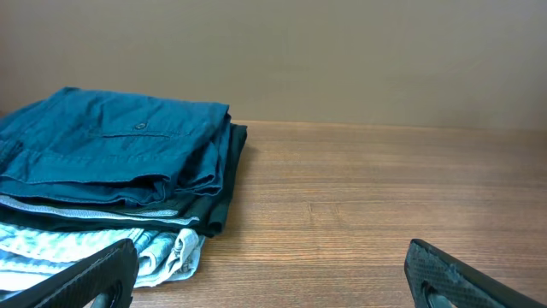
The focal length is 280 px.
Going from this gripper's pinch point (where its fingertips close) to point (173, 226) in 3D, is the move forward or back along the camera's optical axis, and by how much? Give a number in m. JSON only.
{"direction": "forward", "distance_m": 0.179}

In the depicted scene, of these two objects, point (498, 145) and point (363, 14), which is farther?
point (498, 145)

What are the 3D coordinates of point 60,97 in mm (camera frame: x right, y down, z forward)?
(-320, -86, 411)

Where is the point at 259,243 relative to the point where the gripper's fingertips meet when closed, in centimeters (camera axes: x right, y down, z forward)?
(-1.6, 6.8, 22.4)

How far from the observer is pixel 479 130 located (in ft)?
2.125

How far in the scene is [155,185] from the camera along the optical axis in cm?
27.8

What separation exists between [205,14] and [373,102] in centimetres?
38.9

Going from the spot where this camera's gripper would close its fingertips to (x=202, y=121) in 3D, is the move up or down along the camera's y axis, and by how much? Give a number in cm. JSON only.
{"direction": "up", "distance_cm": 8.1}

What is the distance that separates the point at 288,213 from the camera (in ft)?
1.199

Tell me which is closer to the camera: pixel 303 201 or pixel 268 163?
pixel 303 201

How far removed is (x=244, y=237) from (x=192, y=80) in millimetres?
376

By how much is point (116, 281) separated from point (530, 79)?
2.691 ft

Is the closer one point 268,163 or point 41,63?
point 268,163

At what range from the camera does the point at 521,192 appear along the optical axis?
438mm

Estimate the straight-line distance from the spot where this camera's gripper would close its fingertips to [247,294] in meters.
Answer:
0.198

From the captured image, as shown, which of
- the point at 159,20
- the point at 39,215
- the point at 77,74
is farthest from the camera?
the point at 77,74

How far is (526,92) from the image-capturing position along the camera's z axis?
61.3 cm

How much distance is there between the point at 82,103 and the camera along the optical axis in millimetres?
399

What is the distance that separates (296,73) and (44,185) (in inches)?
17.78

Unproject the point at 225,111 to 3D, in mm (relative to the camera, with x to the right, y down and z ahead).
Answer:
(-78, -69, 446)

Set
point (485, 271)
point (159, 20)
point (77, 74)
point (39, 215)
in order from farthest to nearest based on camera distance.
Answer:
point (77, 74)
point (159, 20)
point (485, 271)
point (39, 215)

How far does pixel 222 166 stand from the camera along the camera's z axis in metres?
0.345

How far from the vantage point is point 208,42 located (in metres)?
0.535

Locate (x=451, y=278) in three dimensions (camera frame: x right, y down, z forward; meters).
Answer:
(0.046, 0.032, 0.071)

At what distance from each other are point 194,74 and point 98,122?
23.8 centimetres

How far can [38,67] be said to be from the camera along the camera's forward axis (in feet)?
1.791

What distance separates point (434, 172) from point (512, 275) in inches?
8.01
